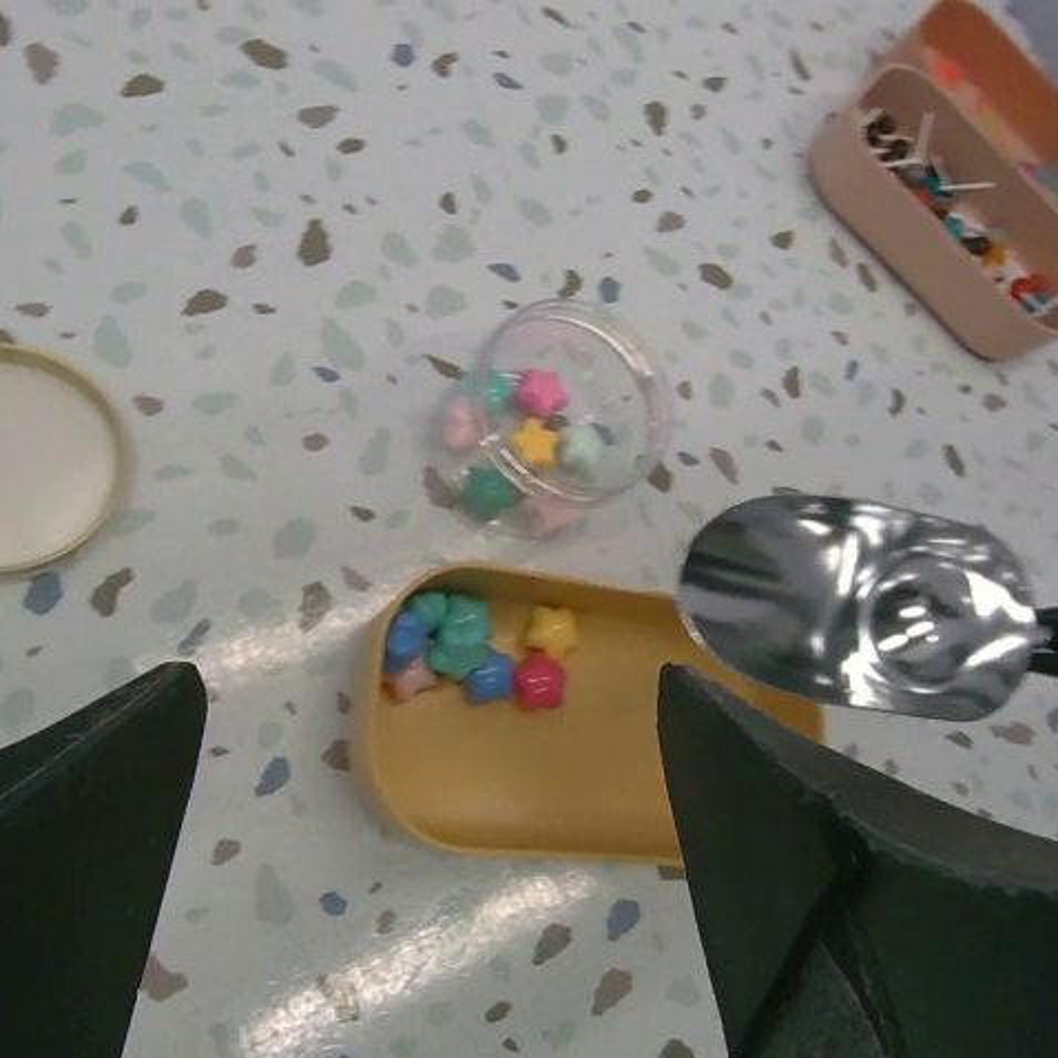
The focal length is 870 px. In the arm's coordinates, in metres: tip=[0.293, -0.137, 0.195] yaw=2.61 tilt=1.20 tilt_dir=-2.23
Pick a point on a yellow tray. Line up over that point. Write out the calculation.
Yellow tray: pixel (483, 780)
Going straight down, the gripper lands at: (280, 765)
Offset right in the image: about 0.077 m
Offset up in the image: about -0.003 m
Image right, in the arm's axes = (cos(yaw), sin(yaw)) = (cos(2.61), sin(2.61)) = (-0.862, 0.507)
Image up, in the arm's axes = (-sin(yaw), cos(yaw)) = (-0.507, -0.862)
Move = offset right * image right + offset up * image up = 0.077 * (-0.862, 0.507) + (-0.003) * (-0.507, -0.862) = (-0.065, 0.042) m
Goal = tip + move = (0.293, -0.137) + (-0.065, 0.042) = (0.228, -0.095) m
Length of the move = sqrt((-0.065)^2 + 0.042^2) = 0.077 m
Lined up before the move (within 0.02 m)? 0.077 >= 0.02, so no
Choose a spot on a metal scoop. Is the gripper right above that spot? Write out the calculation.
Metal scoop: pixel (851, 603)
Going straight down, the gripper lands at: (280, 765)
Offset right in the image: about 0.143 m
Offset up in the image: about 0.040 m
Image right, in the arm's axes = (cos(yaw), sin(yaw)) = (cos(2.61), sin(2.61)) = (-0.862, 0.507)
Image up, in the arm's axes = (-sin(yaw), cos(yaw)) = (-0.507, -0.862)
Move = offset right * image right + offset up * image up = 0.143 * (-0.862, 0.507) + 0.040 * (-0.507, -0.862) = (-0.144, 0.038) m
Goal = tip + move = (0.293, -0.137) + (-0.144, 0.038) = (0.149, -0.099) m
Length of the move = sqrt((-0.144)^2 + 0.038^2) = 0.149 m
Lined up (within 0.02 m)? 0.149 >= 0.02, so no
